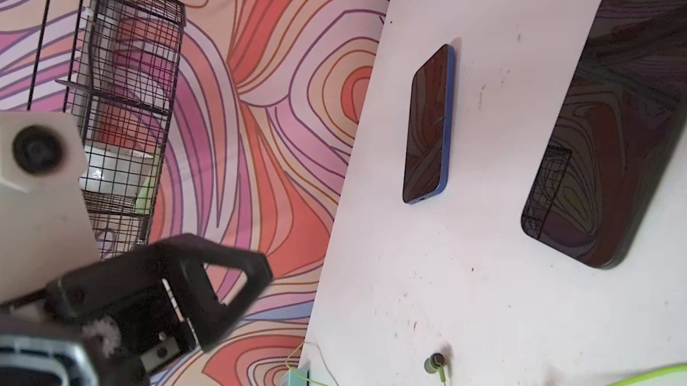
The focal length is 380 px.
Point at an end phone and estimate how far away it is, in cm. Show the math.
Pixel: (428, 121)
Endpoints: (424, 199), (435, 51)
Size in pixels = √((435 - 424)² + (199 - 51)²) = 148 px
True size ≈ 15.4 cm
Distance from the camera = focal length × true size / size in pixels = 380 × 15.4 / 148 = 39.5 cm
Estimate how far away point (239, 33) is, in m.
0.59
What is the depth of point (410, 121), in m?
0.44
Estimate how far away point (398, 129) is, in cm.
48.2
